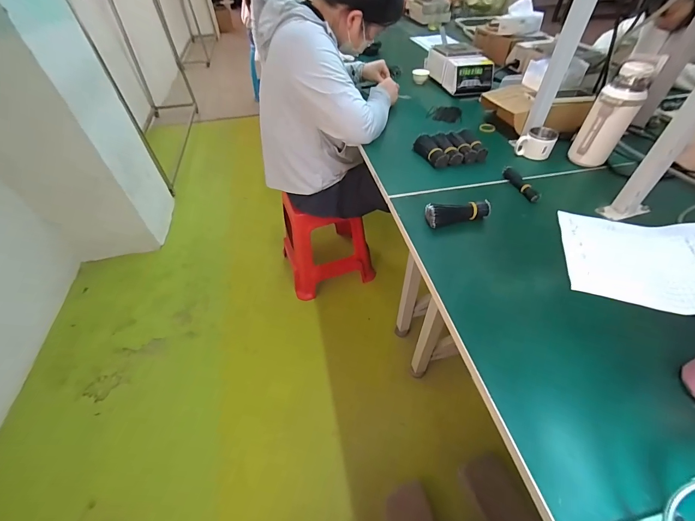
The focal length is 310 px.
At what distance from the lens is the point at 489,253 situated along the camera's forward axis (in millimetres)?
674

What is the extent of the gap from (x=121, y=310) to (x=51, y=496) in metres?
0.671

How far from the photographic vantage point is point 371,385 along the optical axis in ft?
4.009

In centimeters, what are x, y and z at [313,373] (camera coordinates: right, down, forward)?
(-12.8, 42.9, 117.5)

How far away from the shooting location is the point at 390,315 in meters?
1.328

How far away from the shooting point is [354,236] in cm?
132.2

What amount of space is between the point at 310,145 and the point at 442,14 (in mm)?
1627

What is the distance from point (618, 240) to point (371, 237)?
3.154 ft

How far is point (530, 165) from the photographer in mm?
751

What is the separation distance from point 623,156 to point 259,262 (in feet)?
4.536

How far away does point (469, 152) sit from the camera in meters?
0.752

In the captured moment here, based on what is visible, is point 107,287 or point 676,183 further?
point 107,287

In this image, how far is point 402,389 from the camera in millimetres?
1170

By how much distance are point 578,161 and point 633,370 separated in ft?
1.720

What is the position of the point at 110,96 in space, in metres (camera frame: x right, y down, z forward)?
(-1.084, -0.752, 1.412)

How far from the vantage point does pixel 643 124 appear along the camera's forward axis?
0.859m

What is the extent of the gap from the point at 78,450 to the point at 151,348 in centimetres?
37.2

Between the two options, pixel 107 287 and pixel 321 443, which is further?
pixel 107 287

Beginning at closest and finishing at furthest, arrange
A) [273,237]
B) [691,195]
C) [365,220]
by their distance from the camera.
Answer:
1. [691,195]
2. [365,220]
3. [273,237]

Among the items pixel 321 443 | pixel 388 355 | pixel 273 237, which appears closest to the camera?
pixel 321 443

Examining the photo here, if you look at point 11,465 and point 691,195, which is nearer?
point 691,195

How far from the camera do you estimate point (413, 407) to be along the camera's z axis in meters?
1.122

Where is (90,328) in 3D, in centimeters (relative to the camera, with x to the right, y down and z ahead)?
(-106.6, 28.4, 128.2)
